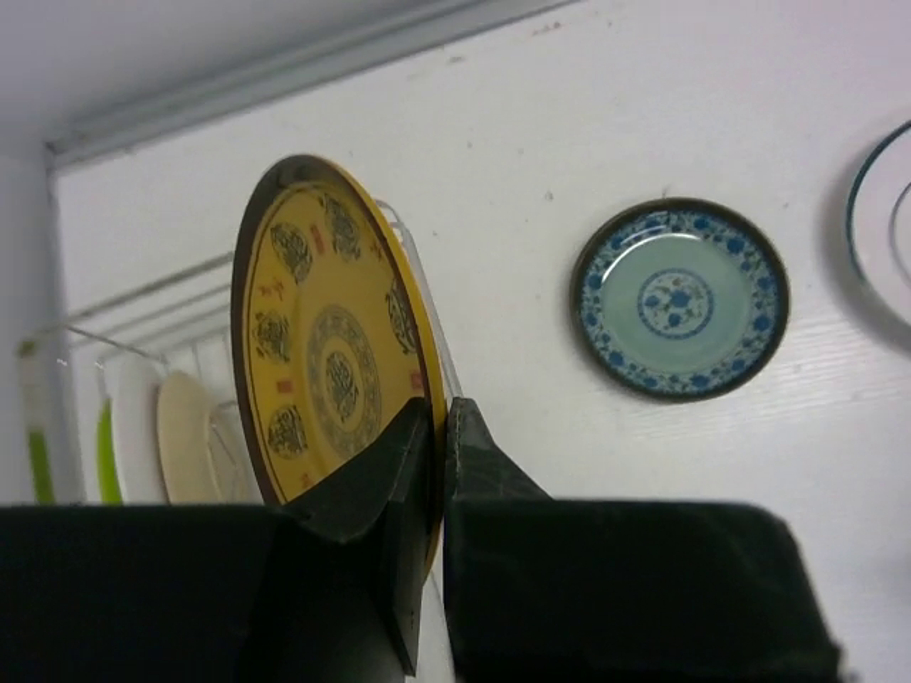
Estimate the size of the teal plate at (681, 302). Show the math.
Real size ≈ 14.8 cm
Opposite edges: (572, 298), (789, 298)
Size in pixels = 789 - 572 = 217 px
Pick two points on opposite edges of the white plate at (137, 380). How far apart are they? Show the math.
Real size ≈ 2.6 cm
Opposite edges: (113, 431), (156, 429)
Size in pixels = √((156 - 113)² + (431 - 429)²) = 43 px
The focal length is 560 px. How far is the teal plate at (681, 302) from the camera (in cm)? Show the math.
Depth = focal length · real size / size in pixels = 560 · 14.8 / 217 = 38.2 cm
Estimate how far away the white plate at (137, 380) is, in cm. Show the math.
Depth = focal length · real size / size in pixels = 560 · 2.6 / 43 = 33.9 cm
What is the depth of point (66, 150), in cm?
57.8
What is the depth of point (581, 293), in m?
0.42
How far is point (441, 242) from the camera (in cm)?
46.4
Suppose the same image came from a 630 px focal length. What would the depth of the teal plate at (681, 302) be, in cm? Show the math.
Depth = focal length · real size / size in pixels = 630 · 14.8 / 217 = 43.0 cm
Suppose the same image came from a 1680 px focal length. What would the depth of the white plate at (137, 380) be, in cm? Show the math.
Depth = focal length · real size / size in pixels = 1680 · 2.6 / 43 = 101.6 cm
